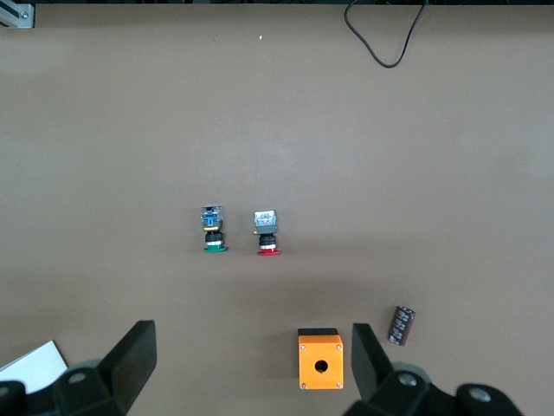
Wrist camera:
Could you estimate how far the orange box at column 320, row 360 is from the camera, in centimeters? 54.9 centimeters.
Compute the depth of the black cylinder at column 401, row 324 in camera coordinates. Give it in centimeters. 58.1 centimeters.
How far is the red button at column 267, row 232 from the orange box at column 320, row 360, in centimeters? 22.7 centimeters.
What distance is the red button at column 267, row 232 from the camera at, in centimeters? 57.2 centimeters.
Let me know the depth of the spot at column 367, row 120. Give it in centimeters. 58.3 centimeters.
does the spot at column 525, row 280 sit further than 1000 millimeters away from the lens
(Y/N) N.
